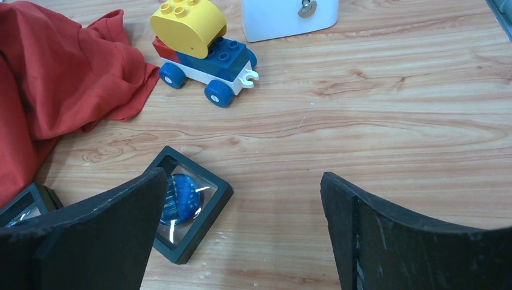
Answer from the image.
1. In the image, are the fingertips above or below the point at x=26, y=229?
The fingertips appear above the point at x=26, y=229 in the image.
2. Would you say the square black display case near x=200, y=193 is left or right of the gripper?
It's left for the square black display case near x=200, y=193.
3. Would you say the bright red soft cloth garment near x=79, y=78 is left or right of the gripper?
It's left for the bright red soft cloth garment near x=79, y=78.
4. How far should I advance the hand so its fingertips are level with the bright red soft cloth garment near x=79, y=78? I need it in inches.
Approximately 5.7 inches.
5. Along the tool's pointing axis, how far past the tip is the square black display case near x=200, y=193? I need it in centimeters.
2.2 centimeters.
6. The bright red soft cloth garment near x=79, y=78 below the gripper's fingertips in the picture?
No.
